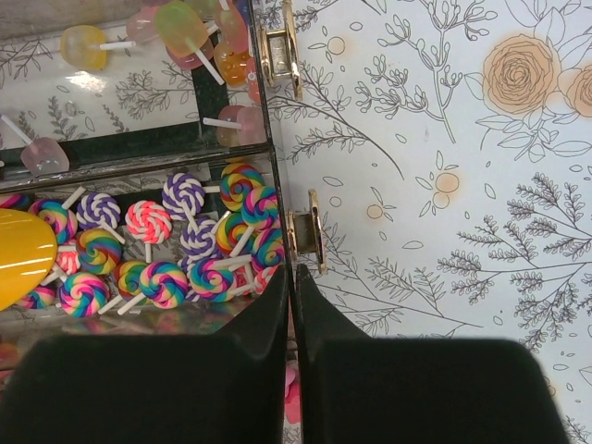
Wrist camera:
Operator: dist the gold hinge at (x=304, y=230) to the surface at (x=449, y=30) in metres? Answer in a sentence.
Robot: The Euclidean distance from the gold hinge at (x=304, y=230) to the surface at (x=449, y=30) measures 0.130 m.
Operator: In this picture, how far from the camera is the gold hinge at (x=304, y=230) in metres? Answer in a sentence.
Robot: The gold hinge at (x=304, y=230) appears at a camera distance of 0.158 m.
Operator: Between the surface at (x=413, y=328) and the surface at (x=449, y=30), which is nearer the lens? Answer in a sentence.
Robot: Between the surface at (x=413, y=328) and the surface at (x=449, y=30), the nearer to the camera turns out to be the surface at (x=449, y=30).
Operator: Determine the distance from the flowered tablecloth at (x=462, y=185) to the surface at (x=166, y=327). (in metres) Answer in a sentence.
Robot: The surface at (x=166, y=327) lies at a distance from the flowered tablecloth at (x=462, y=185) of about 0.178 m.
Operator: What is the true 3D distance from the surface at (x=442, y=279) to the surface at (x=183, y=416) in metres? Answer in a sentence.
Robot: The segment joining the surface at (x=442, y=279) and the surface at (x=183, y=416) has a length of 0.202 m.
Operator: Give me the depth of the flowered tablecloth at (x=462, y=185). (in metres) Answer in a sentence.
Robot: Relative to the camera, the flowered tablecloth at (x=462, y=185) sits at a depth of 0.199 m.
